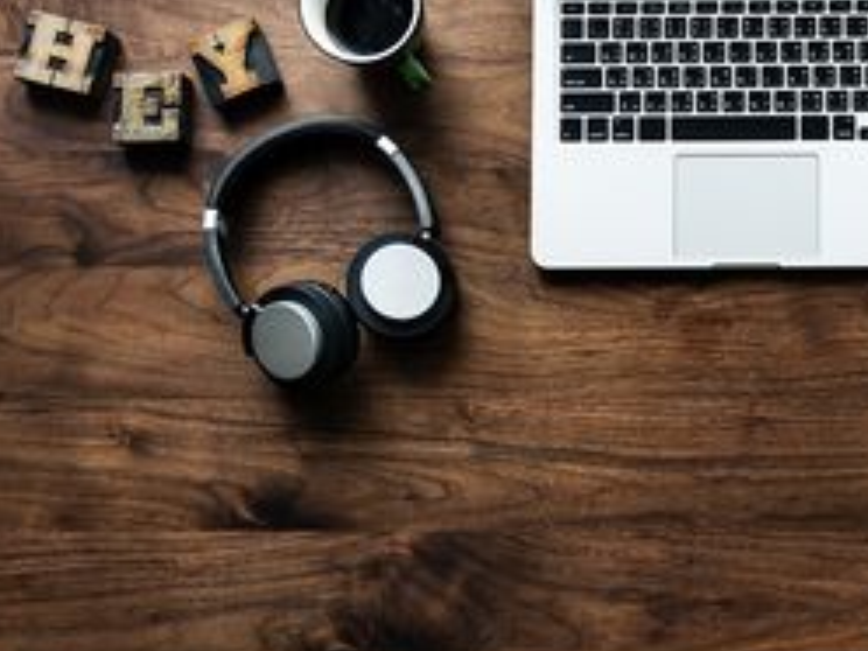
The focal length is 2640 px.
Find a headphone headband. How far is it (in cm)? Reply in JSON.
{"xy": [271, 152], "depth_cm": 191.3}
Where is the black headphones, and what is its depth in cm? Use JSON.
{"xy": [316, 306], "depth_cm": 185.6}
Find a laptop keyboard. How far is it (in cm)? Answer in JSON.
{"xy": [747, 68], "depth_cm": 189.9}
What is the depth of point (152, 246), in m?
1.92
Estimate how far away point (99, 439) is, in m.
1.90
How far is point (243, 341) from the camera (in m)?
1.89
